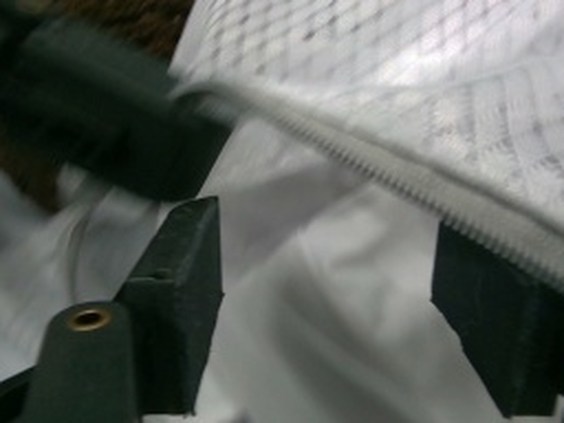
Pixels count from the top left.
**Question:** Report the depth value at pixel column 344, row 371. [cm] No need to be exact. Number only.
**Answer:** 16

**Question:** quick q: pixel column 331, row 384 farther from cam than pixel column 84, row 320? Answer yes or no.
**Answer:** Yes

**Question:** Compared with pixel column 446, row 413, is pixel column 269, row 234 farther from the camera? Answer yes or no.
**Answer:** Yes

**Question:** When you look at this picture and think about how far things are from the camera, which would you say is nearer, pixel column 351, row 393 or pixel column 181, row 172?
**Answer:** pixel column 181, row 172

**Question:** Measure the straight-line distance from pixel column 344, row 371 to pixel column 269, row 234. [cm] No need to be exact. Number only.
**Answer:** 6

